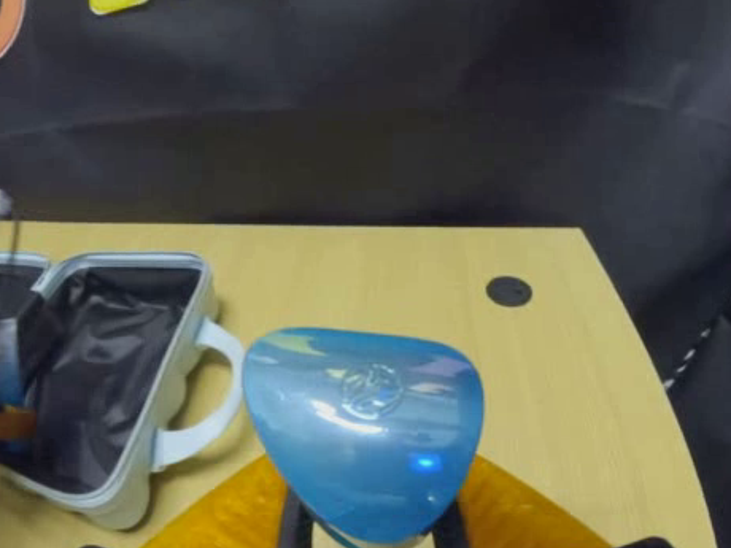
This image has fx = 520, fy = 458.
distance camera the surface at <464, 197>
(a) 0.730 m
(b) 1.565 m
a

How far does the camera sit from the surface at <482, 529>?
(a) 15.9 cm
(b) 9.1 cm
b

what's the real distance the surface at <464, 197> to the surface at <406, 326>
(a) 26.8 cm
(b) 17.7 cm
a

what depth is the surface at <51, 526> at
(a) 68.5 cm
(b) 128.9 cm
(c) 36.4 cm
c

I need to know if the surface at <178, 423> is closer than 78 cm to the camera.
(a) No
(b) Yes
b

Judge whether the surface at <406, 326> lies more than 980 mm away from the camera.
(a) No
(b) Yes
a

